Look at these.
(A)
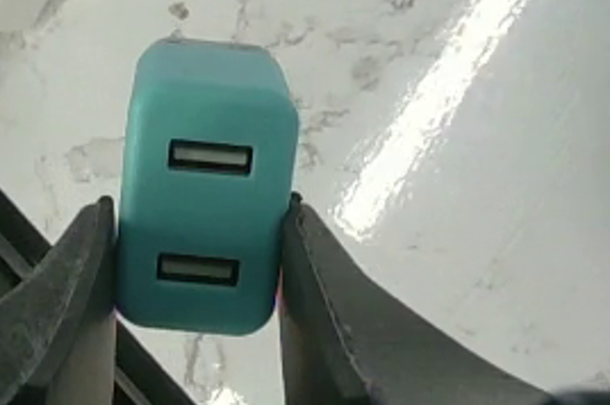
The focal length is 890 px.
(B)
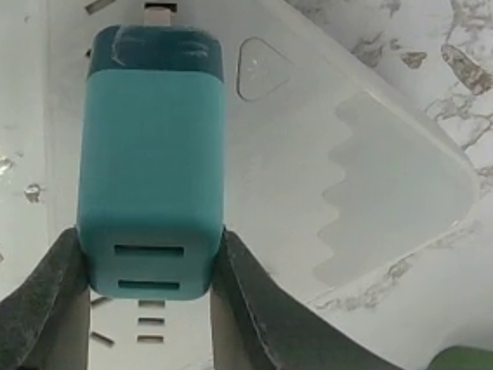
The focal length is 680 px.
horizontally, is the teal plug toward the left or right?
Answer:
left
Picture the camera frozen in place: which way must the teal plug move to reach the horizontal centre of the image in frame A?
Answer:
right
